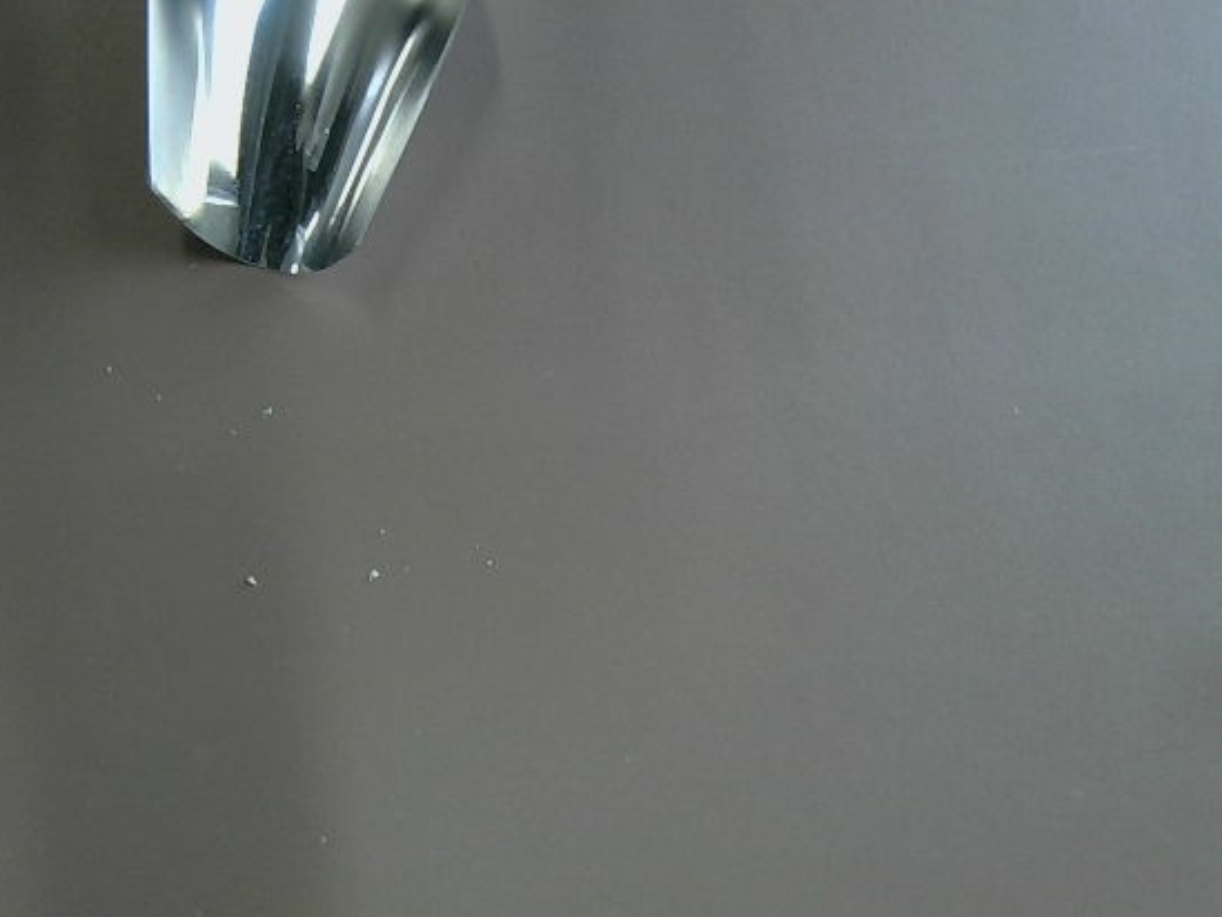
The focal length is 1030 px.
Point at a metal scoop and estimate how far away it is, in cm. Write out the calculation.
Pixel: (306, 3)
Endpoints: (150, 79), (432, 79)
Size in the image = 432 - 150 = 282 px
Actual size ~ 8.5 cm
Distance = focal length * actual size / size in the image = 1030 * 8.5 / 282 = 31.0 cm
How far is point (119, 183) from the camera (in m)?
0.339
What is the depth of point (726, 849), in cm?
34.1
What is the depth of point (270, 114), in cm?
32.0
